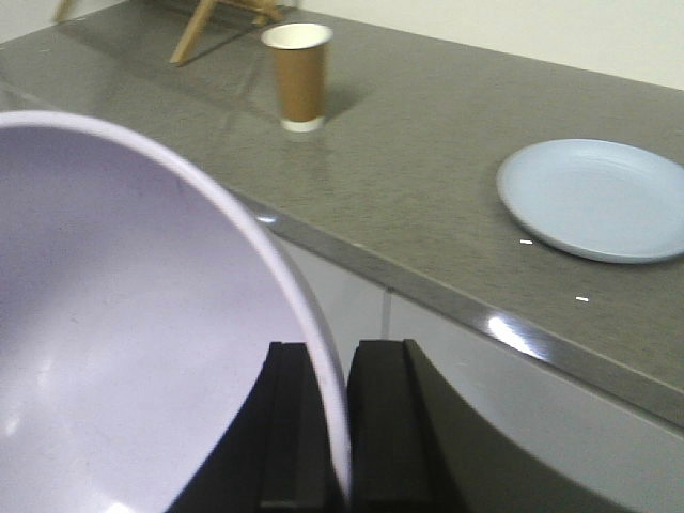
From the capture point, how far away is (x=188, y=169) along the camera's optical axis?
0.324ft

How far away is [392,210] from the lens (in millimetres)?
651

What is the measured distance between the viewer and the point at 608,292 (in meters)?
0.530

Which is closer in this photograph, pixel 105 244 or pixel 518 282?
pixel 105 244

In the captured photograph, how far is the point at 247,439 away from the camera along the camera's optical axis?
7.9 centimetres

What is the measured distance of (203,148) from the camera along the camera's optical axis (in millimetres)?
785

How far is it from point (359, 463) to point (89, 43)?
4.094ft

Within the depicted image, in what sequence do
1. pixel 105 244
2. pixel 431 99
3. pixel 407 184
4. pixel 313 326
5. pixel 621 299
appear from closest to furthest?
pixel 313 326 < pixel 105 244 < pixel 621 299 < pixel 407 184 < pixel 431 99

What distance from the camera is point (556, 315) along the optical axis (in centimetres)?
51.2

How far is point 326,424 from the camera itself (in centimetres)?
8.6

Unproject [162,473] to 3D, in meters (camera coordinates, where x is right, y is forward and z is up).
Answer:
(-0.050, 0.150, -0.065)

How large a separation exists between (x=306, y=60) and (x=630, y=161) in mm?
436

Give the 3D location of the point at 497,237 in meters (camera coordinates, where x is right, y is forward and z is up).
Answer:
(0.174, 0.603, 0.003)

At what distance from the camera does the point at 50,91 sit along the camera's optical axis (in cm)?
95.5

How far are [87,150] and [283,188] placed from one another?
0.582 meters

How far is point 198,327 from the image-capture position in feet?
0.487

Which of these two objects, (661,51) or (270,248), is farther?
(661,51)

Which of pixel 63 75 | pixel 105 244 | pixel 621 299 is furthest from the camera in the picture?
pixel 63 75

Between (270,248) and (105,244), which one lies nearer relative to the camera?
(270,248)

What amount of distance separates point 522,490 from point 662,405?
0.485 meters

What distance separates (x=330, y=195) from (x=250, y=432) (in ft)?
1.993

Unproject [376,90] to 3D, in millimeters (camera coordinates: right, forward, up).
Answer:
(57, 909, 257)

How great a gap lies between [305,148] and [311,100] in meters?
0.070
